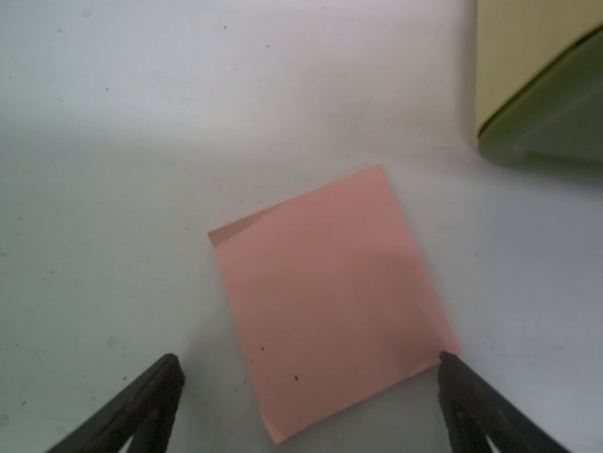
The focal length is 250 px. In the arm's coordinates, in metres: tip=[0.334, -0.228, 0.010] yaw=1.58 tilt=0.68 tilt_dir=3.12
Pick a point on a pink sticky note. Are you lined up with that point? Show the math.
Pink sticky note: pixel (343, 326)
Going straight down, the gripper lands at: (316, 365)
Error right in the picture: about 0.010 m
Error up in the picture: about 0.014 m
Picture right, in the arm's axes = (cos(yaw), sin(yaw)) = (cos(1.58), sin(1.58)) = (-0.009, 1.000)
Picture up, in the arm's axes = (-sin(yaw), cos(yaw)) = (-1.000, -0.009)
Move = error right * picture right + error up * picture up = 0.010 * (-0.009, 1.000) + 0.014 * (-1.000, -0.009) = (-0.014, 0.010) m
Target = tip + move = (0.334, -0.228) + (-0.014, 0.010) = (0.320, -0.218) m
Length of the move = sqrt((-0.014)^2 + 0.010^2) = 0.017 m
Lined up (within 0.02 m)? 0.017 < 0.02, so yes
